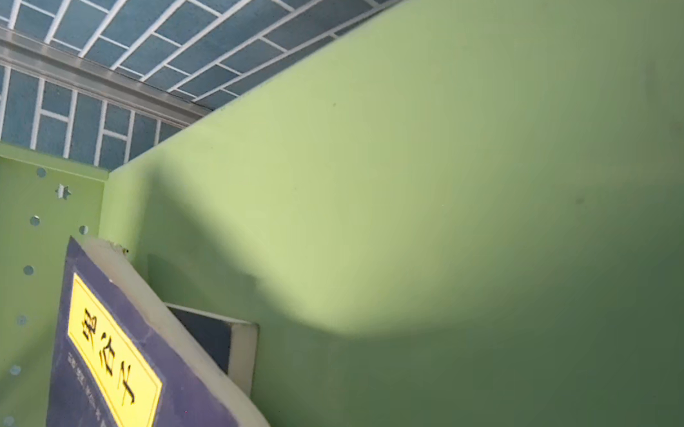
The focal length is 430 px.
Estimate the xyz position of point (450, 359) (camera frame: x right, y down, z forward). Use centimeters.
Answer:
(2.0, 2.7, 8.7)

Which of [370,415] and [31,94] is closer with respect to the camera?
[370,415]

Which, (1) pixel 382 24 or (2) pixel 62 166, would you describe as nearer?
(1) pixel 382 24

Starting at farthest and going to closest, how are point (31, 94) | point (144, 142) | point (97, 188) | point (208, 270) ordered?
point (144, 142)
point (31, 94)
point (97, 188)
point (208, 270)

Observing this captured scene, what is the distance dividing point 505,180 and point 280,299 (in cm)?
6.6

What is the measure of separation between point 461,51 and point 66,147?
0.61 m

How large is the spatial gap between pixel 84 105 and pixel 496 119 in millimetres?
628

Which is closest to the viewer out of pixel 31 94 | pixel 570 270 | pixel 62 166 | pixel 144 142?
pixel 570 270

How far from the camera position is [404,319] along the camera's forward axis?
95 millimetres

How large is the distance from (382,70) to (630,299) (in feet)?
0.23

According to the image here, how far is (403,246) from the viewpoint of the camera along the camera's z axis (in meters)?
0.10

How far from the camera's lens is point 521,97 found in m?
0.09

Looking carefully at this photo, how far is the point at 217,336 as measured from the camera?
124 mm

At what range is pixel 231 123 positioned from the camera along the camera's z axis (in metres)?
0.16

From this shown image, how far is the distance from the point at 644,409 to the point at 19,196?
303mm

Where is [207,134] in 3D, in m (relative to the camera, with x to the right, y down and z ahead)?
(-0.055, -0.029, 0.175)

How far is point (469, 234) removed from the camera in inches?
3.54

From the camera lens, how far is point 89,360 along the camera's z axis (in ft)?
0.52

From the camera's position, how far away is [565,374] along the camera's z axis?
0.07 meters

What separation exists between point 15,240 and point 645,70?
29.7 cm

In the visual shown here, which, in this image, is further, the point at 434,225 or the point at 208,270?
the point at 208,270

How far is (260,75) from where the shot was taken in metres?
0.55

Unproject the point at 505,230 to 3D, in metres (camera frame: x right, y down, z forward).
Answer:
(0.028, 0.004, 0.085)
